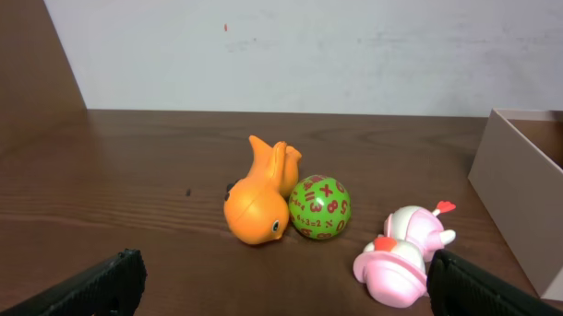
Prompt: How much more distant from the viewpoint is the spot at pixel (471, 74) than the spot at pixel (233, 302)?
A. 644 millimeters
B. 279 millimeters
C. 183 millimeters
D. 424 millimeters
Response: B. 279 millimeters

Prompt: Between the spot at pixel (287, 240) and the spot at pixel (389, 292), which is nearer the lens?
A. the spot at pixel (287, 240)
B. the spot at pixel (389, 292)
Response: B. the spot at pixel (389, 292)

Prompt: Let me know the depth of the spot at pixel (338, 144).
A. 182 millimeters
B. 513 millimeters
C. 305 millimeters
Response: B. 513 millimeters

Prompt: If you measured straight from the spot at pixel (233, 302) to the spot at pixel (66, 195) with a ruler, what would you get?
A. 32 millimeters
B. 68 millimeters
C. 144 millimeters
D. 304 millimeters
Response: D. 304 millimeters

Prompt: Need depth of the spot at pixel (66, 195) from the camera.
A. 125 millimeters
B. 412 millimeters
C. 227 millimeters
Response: B. 412 millimeters

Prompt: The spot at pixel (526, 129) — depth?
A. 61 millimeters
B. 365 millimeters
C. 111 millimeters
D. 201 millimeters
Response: B. 365 millimeters

